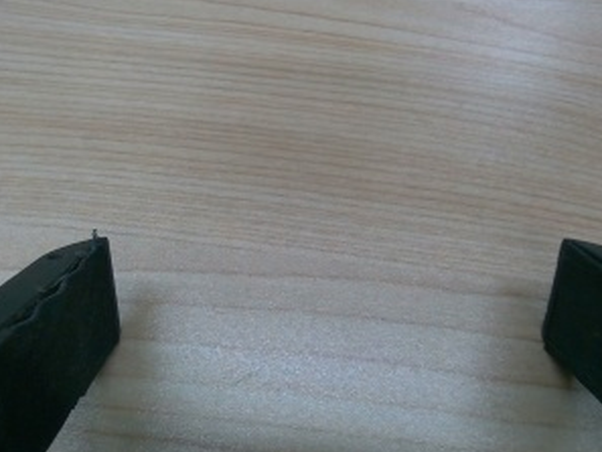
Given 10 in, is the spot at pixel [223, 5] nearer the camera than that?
Yes

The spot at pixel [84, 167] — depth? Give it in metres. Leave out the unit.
0.115

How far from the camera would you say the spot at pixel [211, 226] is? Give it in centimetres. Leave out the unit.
10.8

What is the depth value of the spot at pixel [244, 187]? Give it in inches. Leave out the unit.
4.4

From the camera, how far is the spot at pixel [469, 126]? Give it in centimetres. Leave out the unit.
12.3

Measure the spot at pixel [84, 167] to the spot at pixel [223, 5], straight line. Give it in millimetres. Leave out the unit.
72

